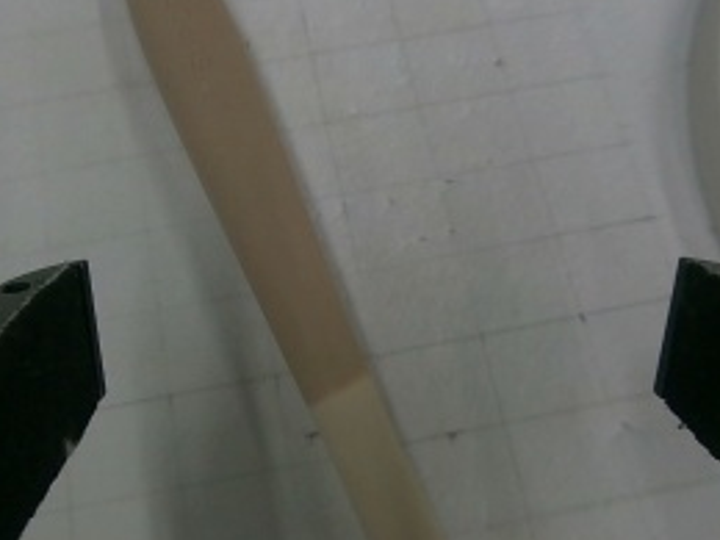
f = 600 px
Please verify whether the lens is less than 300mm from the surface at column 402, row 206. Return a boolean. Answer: True
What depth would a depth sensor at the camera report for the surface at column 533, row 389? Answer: 138mm
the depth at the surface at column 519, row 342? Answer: 140mm
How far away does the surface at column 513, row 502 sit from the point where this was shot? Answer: 131mm
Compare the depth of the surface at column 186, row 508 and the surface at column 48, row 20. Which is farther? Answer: The surface at column 48, row 20
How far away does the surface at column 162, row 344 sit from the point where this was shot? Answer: 134mm
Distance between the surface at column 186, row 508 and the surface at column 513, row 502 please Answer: 69mm
